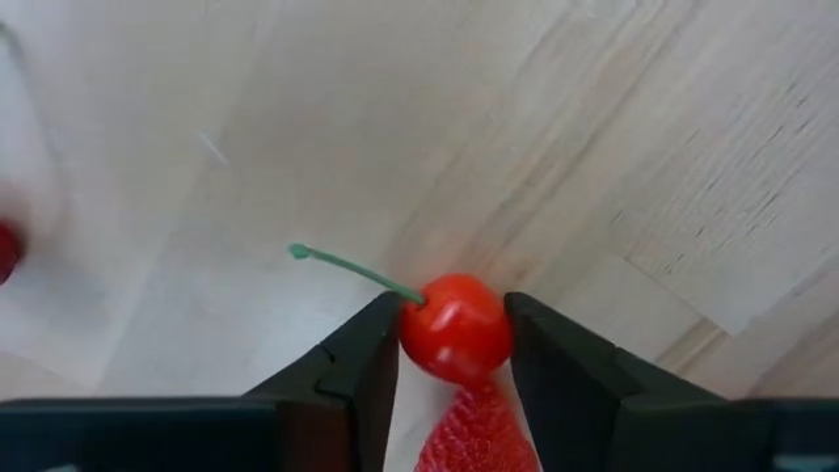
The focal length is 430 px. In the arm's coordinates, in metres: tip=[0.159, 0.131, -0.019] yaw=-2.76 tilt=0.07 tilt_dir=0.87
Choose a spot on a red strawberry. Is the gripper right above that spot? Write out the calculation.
Red strawberry: at (475, 433)
Going straight down, the gripper lands at: (462, 313)
Error right in the picture ≈ 0.004 m
Error up in the picture ≈ -0.025 m
Picture right, in the arm's axes = (cos(yaw), sin(yaw)) = (cos(-2.76), sin(-2.76)) = (-0.928, -0.372)
Picture up, in the arm's axes = (-sin(yaw), cos(yaw)) = (0.372, -0.928)
Move = error right × picture right + error up × picture up = 0.004 × (-0.928, -0.372) + (-0.025) × (0.372, -0.928) = (-0.013, 0.022) m
New position = tip + move = (0.159, 0.131) + (-0.013, 0.022) = (0.146, 0.153) m
Length of the move = √((-0.013)² + 0.022²) = 0.026 m
Lined up (within 0.02 m)? 0.026 ≥ 0.02, so no
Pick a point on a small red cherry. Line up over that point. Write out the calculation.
Small red cherry: at (456, 327)
Going straight down, the gripper lands at: (462, 313)
Error right in the picture ≈ -0.001 m
Error up in the picture ≈ 0.005 m (measured parallel to the ground, though from here the point appears below the landing spot)
Picture right, in the arm's axes = (cos(yaw), sin(yaw)) = (cos(-2.76), sin(-2.76)) = (-0.928, -0.372)
Picture up, in the arm's axes = (-sin(yaw), cos(yaw)) = (0.372, -0.928)
Move = error right × picture right + error up × picture up = -0.001 × (-0.928, -0.372) + 0.005 × (0.372, -0.928) = (0.003, -0.004) m
New position = tip + move = (0.159, 0.131) + (0.003, -0.004) = (0.162, 0.127) m
Length of the move = √(0.003² + (-0.004)²) = 0.005 m
Already lined up (within 0.02 m)? 0.005 < 0.02, so yes
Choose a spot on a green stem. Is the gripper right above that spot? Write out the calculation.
Green stem: at (354, 268)
Going straight down, the gripper lands at: (462, 313)
Error right in the picture ≈ -0.025 m
Error up in the picture ≈ 0.015 m
Picture right, in the arm's axes = (cos(yaw), sin(yaw)) = (cos(-2.76), sin(-2.76)) = (-0.928, -0.372)
Picture up, in the arm's axes = (-sin(yaw), cos(yaw)) = (0.372, -0.928)
Move = error right × picture right + error up × picture up = -0.025 × (-0.928, -0.372) + 0.015 × (0.372, -0.928) = (0.029, -0.005) m
New position = tip + move = (0.159, 0.131) + (0.029, -0.005) = (0.188, 0.126) m
Length of the move = √(0.029² + (-0.005)²) = 0.029 m
Lined up (within 0.02 m)? 0.029 ≥ 0.02, so no
